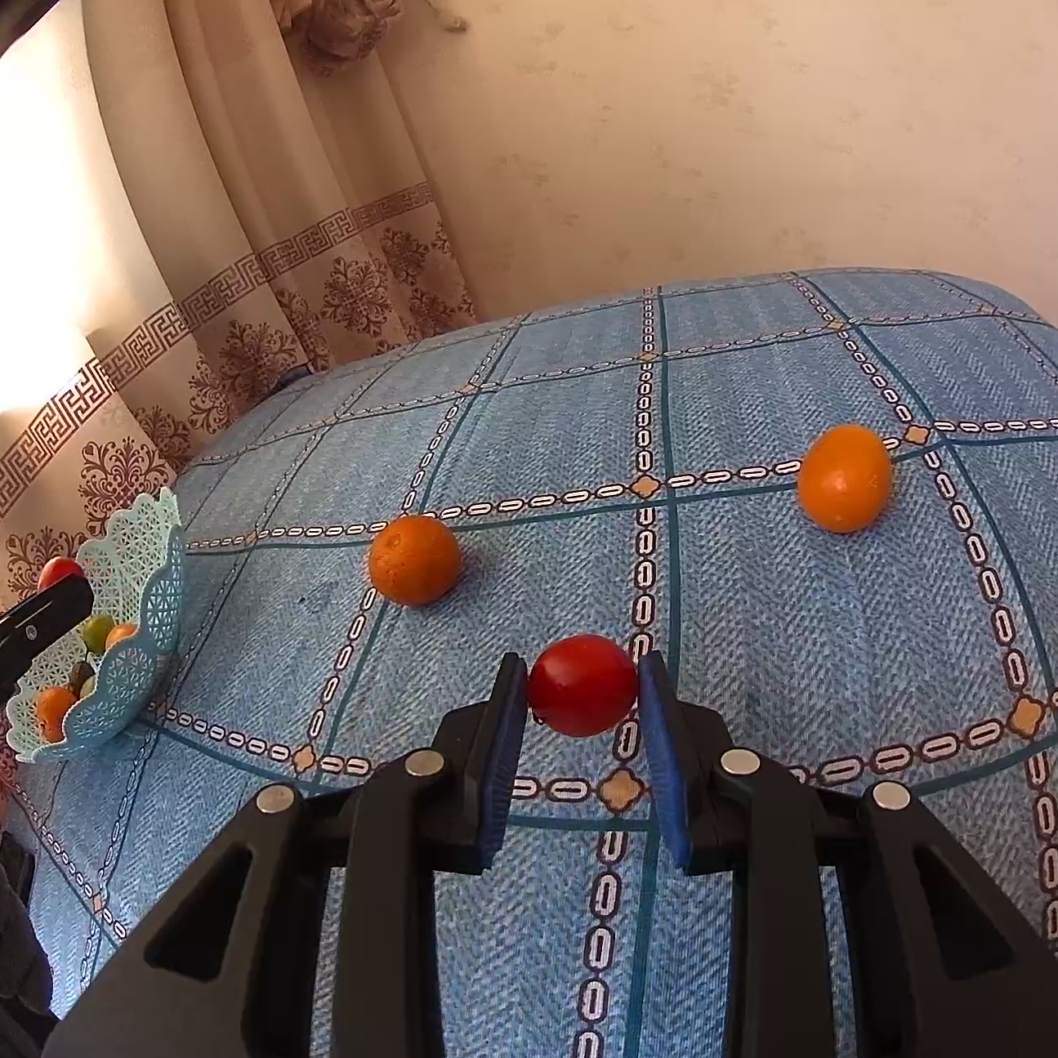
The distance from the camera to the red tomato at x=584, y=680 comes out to 11 centimetres.
